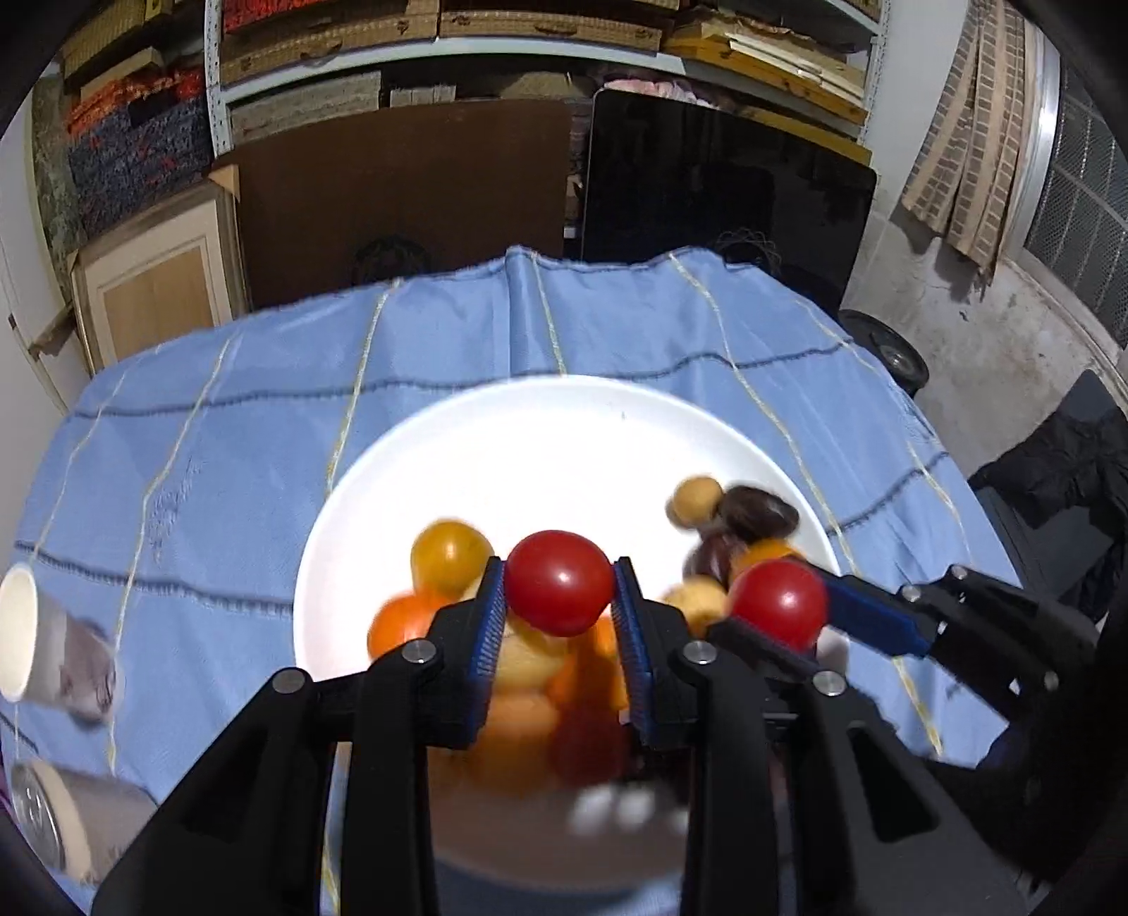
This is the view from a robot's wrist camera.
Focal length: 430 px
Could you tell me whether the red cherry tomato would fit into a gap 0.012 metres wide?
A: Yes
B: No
B
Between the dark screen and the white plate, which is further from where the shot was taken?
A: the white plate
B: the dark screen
B
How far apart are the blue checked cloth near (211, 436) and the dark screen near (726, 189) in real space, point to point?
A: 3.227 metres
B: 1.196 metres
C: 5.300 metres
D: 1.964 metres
B
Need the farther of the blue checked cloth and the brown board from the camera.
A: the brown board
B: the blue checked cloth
A
